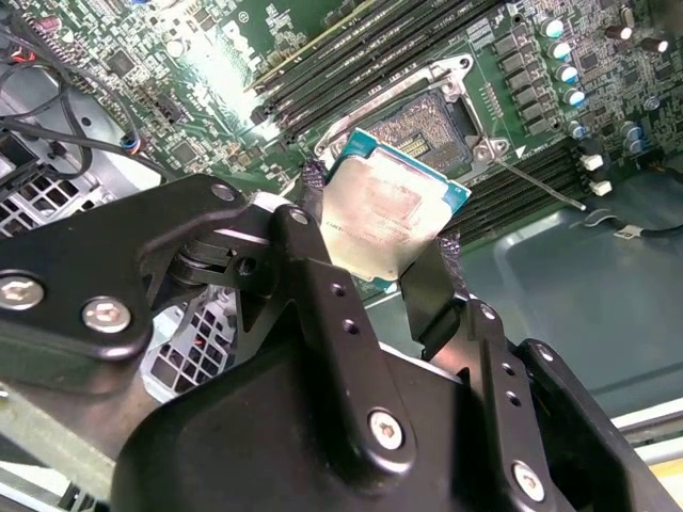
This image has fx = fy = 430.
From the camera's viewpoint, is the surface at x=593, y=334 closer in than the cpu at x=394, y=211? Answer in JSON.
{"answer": false}
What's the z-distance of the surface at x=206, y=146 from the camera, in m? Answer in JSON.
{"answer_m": 0.262}
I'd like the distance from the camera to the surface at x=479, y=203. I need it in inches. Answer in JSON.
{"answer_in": 10.9}
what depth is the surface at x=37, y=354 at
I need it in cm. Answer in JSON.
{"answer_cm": 5.5}
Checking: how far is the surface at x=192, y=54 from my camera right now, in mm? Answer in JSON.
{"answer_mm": 232}
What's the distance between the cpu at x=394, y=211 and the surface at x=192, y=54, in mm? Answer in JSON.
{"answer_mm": 165}
